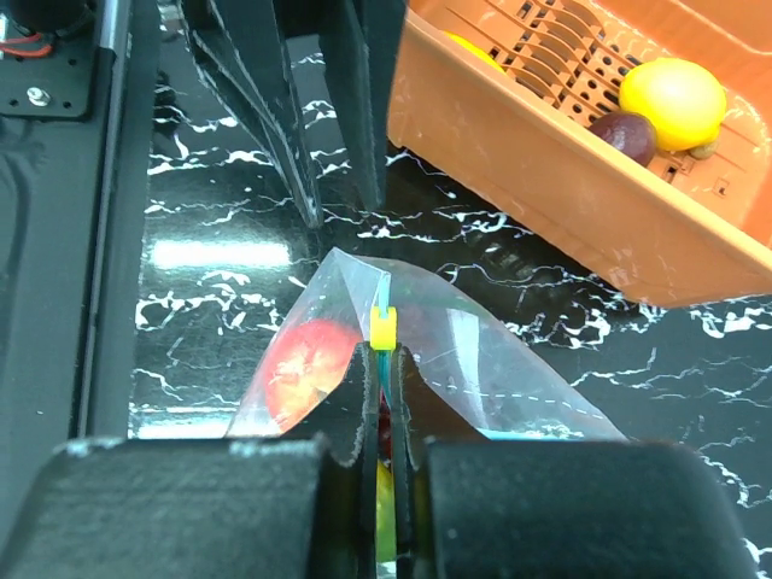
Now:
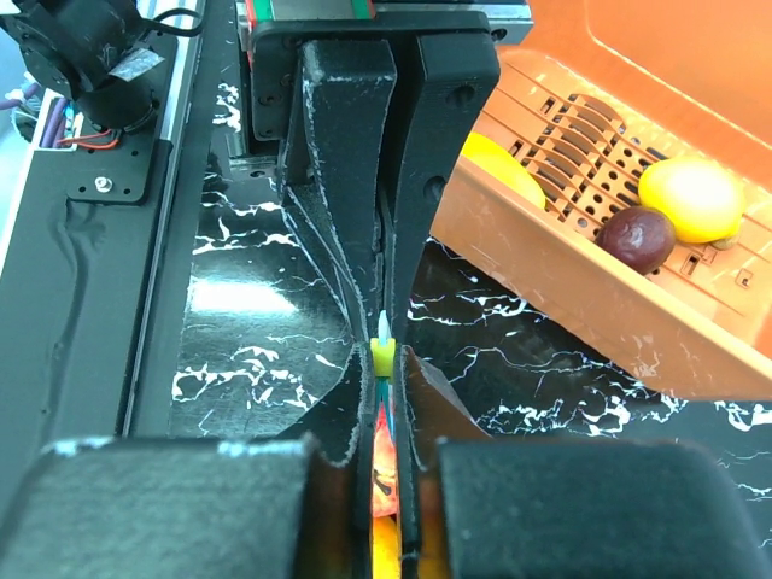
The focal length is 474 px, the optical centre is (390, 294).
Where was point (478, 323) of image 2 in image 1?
[457, 240]
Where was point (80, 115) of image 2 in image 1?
[3, 16]
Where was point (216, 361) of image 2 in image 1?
[182, 287]
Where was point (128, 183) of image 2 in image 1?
[67, 96]
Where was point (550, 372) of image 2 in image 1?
[531, 287]
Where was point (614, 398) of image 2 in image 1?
[594, 311]
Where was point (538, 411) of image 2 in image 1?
[520, 326]
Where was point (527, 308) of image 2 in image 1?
[507, 223]
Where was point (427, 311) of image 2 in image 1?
[404, 229]
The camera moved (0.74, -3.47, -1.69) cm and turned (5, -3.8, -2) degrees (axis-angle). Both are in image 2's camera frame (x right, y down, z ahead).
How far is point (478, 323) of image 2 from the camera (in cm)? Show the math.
Same point in image 1: (457, 240)
Lens distortion: small
Without the rotation = (457, 240) rotated by (-5, 3.8, 2) degrees = (490, 284)
Shift in y = 284 - 323 = -39 px
Pixels from centre = 284 - 294 = -10 px
Depth = (focal length * move down - pixels from centre * move ahead) / shift = (474 * (-3.47) - (-10) * (-1.69)) / (-39) = (-1644.78 - 16.9) / (-39) = -1661.68 / (-39) = 42.6 cm
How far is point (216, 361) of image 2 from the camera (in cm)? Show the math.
Same point in image 1: (182, 287)
Lens distortion: small
Without the rotation = (182, 287) rotated by (-5, 3.8, 2) degrees = (218, 322)
Shift in y = 322 - 361 = -39 px
Pixels from centre = 322 - 294 = 28 px
Depth = (focal length * move down - pixels from centre * move ahead) / shift = (474 * (-3.47) - 28 * (-1.69)) / (-39) = (-1644.78 - (-47.32)) / (-39) = -1597.46 / (-39) = 41.0 cm
